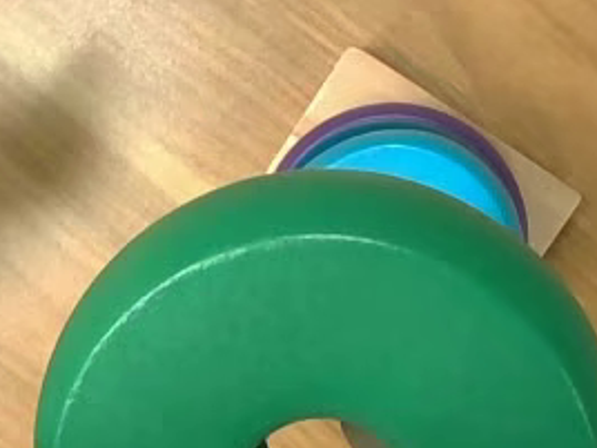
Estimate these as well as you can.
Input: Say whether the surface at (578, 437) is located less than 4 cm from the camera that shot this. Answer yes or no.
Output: No
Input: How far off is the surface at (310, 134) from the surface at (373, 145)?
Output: 37 mm or so.
